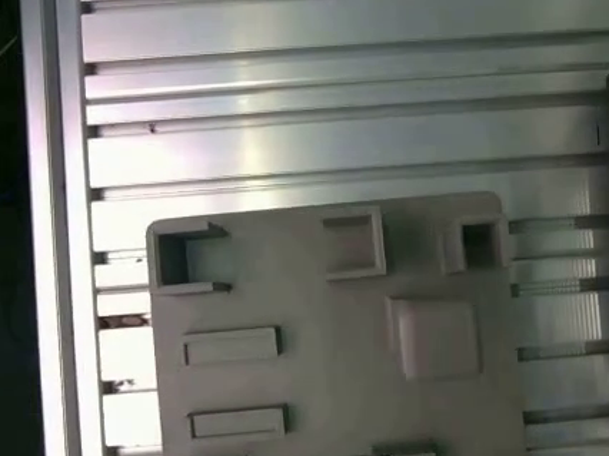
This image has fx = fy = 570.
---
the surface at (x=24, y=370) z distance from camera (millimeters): 1189
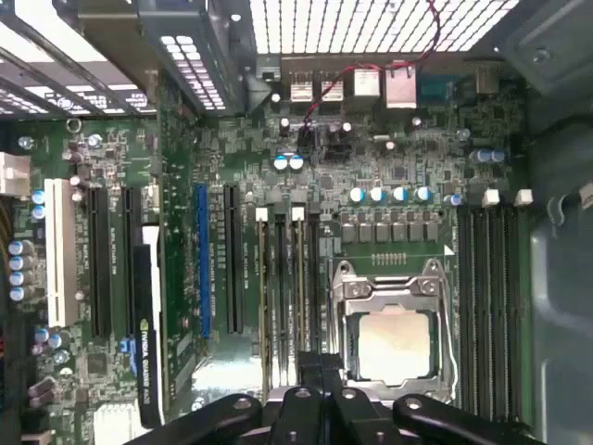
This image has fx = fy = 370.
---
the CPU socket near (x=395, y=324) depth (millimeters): 222
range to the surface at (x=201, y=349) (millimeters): 213
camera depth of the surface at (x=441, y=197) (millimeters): 229
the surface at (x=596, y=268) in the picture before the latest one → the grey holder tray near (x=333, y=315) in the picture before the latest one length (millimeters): 167
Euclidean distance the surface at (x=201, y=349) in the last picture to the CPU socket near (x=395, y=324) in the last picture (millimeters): 116
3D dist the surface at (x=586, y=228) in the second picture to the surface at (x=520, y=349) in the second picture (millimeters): 85
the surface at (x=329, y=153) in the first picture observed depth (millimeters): 358
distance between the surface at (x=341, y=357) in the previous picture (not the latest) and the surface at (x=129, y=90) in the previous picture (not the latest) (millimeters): 212
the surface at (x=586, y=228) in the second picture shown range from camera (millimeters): 193
